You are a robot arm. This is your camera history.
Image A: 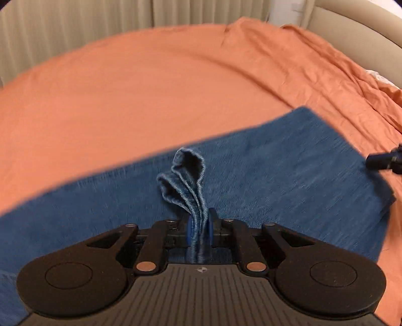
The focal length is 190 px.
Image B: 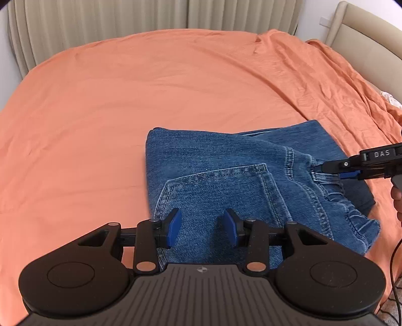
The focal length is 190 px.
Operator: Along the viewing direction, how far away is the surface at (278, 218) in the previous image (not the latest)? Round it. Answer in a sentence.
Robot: The camera is separated from the surface at (278, 218) in the previous image (not the latest) by 17 cm.
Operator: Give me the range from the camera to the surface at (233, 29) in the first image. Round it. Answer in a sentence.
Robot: The estimated depth of the surface at (233, 29) in the first image from the camera is 59 cm.
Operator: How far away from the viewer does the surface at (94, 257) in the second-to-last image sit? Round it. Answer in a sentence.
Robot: The camera is separated from the surface at (94, 257) in the second-to-last image by 6 cm.
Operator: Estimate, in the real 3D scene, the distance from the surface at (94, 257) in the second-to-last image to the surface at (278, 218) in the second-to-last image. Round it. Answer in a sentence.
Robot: The segment joining the surface at (94, 257) in the second-to-last image and the surface at (278, 218) in the second-to-last image has a length of 16 cm.
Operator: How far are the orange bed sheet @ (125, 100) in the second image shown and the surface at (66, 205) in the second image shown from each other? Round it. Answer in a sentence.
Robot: A straight line from the orange bed sheet @ (125, 100) in the second image shown to the surface at (66, 205) in the second image shown would be 23 cm long.
